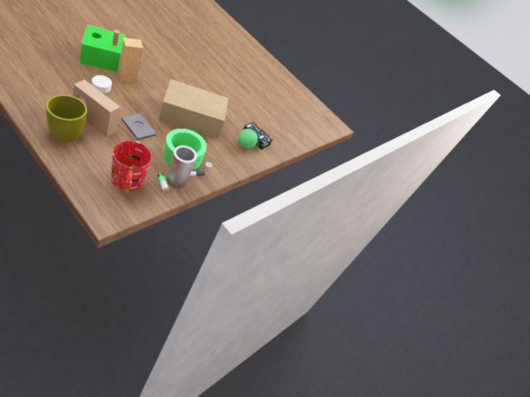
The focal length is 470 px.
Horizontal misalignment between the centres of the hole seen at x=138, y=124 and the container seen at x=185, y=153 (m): 0.192
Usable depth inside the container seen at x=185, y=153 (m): 0.088
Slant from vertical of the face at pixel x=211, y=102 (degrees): 90
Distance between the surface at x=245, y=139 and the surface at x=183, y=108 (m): 0.181
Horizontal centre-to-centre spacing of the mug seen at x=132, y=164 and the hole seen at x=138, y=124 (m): 0.184
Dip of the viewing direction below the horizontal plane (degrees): 44
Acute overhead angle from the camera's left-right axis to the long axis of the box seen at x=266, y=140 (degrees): 42
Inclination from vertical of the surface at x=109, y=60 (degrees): 0
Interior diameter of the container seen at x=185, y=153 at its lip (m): 0.043
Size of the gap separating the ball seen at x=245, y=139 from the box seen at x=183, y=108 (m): 0.051
